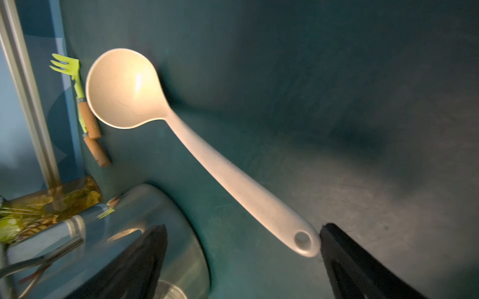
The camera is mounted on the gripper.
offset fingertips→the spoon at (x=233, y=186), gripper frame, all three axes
The three-part move needed to put the fingertips on the spoon at (x=233, y=186) is 0.4 cm left, 0.7 cm up and 3.5 cm forward.
